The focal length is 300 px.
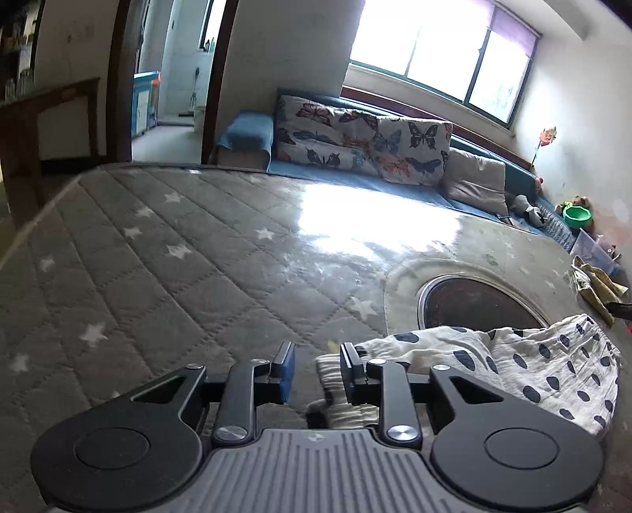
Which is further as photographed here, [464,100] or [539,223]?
[464,100]

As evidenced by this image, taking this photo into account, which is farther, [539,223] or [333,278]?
[539,223]

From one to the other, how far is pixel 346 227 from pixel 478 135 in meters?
2.351

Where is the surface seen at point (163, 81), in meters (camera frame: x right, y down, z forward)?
(-1.949, -2.526, 2.741)

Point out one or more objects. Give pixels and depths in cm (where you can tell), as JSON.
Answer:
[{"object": "green bowl", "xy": [578, 216]}, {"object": "doorway", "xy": [166, 79], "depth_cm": 280.0}, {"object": "grey quilted star-pattern mattress", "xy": [178, 268], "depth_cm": 24.8}]

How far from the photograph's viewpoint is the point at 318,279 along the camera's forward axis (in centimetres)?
28.2

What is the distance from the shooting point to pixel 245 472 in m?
0.044

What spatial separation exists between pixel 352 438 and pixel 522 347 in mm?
305

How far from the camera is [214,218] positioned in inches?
12.72

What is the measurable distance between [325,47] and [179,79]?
267.0 cm

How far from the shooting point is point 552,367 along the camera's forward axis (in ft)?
0.815

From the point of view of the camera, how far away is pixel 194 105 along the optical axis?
307.2cm

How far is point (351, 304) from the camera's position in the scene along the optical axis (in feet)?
0.874

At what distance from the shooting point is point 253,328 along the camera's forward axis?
0.220 metres

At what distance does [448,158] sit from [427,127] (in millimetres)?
258

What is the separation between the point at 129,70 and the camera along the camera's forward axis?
1.349 meters

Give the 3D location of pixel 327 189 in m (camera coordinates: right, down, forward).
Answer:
(0.017, -0.143, 0.456)
